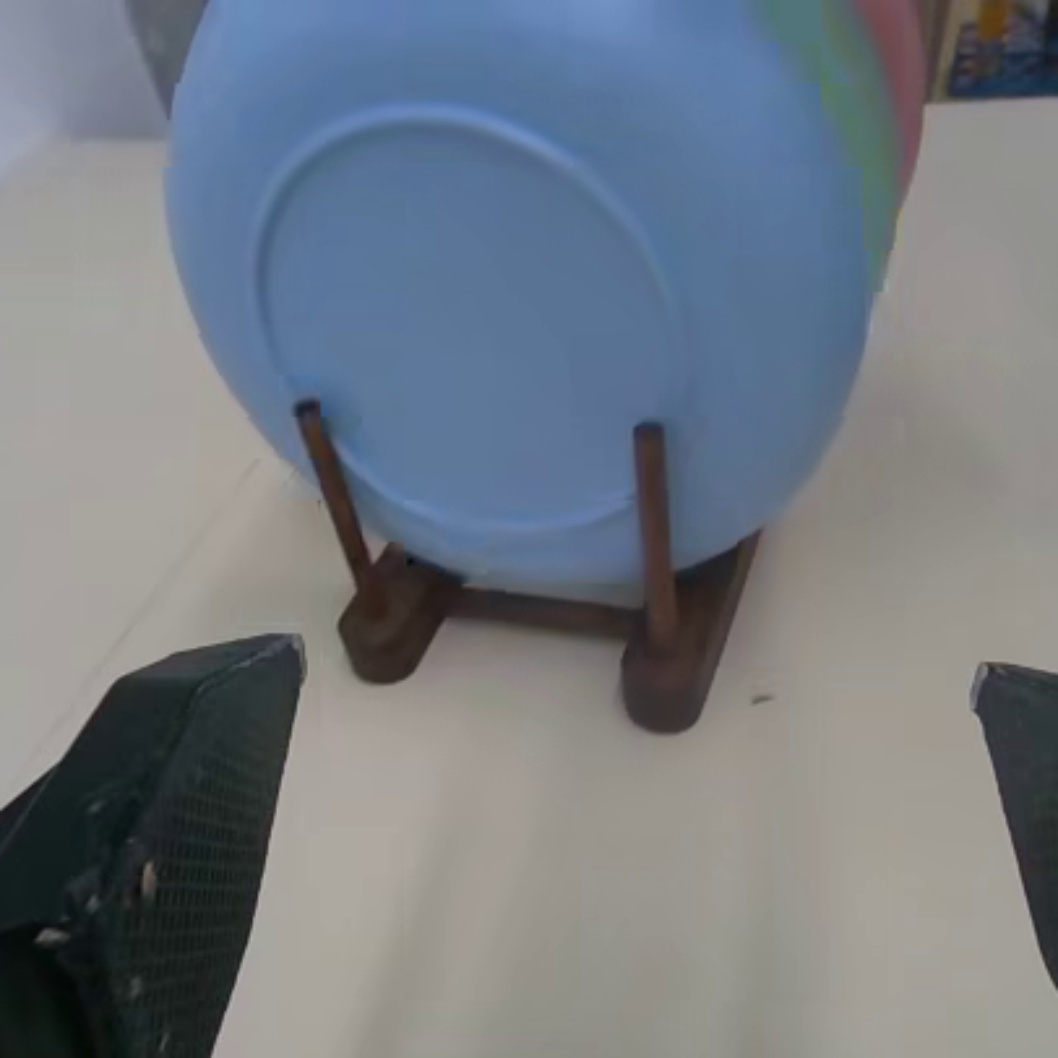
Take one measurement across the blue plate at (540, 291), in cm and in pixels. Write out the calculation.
Actual size ~ 16.0 cm
Endpoints: (188, 291), (871, 291)
Size in pixels = 871 - 188 = 683 px
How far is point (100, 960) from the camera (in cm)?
6.0
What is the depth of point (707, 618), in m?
0.286
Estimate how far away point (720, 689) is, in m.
0.296
